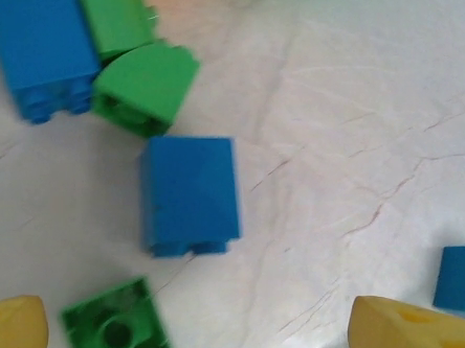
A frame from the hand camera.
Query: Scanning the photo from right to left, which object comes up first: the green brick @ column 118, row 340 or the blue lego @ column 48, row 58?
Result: the green brick
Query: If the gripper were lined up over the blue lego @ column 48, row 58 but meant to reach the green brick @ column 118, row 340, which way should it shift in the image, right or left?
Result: right
